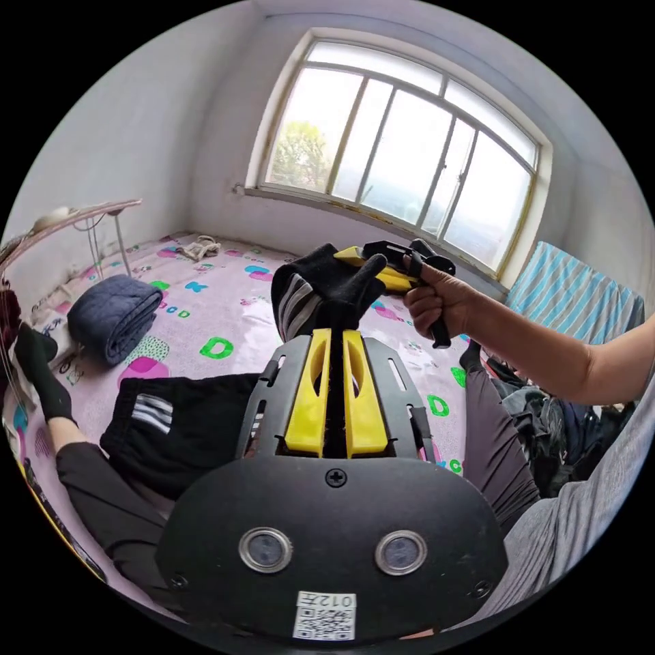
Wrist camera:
From the viewpoint of this photo, pixel column 170, row 263 is 0.8 meters away.
Along the camera's viewing axis, pixel column 250, row 211 is 1.3 meters out.
Pixel column 273, row 198 and pixel column 441, row 234 differ in depth, and the closer of them is pixel column 273, row 198.
Checking pixel column 193, row 348 against pixel column 334, row 212, the farther from the camera turns out to be pixel column 334, row 212.
